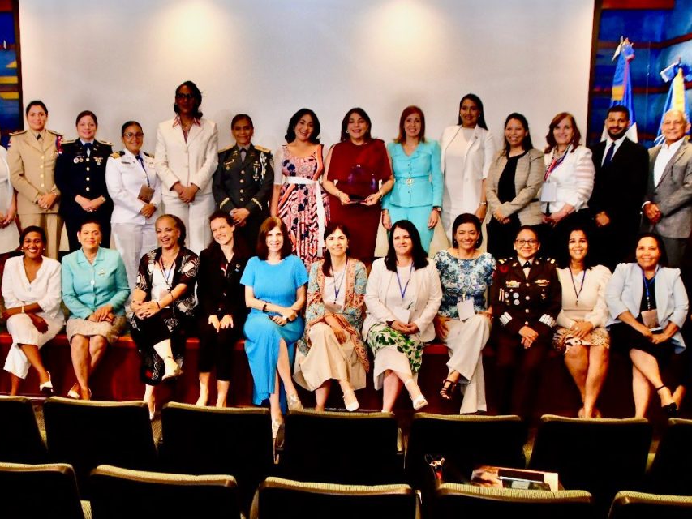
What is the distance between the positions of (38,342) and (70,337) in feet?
0.66

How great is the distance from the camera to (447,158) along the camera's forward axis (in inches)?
219

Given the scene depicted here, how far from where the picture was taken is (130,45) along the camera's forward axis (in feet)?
22.2

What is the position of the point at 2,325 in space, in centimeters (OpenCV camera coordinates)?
(-220, 42, 456)

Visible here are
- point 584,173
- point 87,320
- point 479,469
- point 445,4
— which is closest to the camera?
point 479,469

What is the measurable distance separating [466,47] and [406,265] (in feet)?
10.3

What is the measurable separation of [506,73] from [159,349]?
419 cm

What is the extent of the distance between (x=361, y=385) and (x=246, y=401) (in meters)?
0.73

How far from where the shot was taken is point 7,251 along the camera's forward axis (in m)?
5.29

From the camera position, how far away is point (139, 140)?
5.40 meters

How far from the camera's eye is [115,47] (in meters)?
6.76

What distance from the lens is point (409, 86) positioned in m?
6.84

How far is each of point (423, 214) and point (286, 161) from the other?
3.48ft

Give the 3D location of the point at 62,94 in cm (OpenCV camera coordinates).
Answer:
(-269, -157, 680)

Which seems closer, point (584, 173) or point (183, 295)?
point (183, 295)

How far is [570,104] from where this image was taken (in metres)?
6.79

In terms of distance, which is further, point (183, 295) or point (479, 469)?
point (183, 295)

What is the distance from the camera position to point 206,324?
170 inches

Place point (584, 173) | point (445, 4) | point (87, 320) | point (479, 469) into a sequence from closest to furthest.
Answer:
1. point (479, 469)
2. point (87, 320)
3. point (584, 173)
4. point (445, 4)

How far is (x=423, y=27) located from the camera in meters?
6.78

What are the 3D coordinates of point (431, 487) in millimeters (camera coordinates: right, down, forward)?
(265, 711, 2335)

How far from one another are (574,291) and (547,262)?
24 centimetres
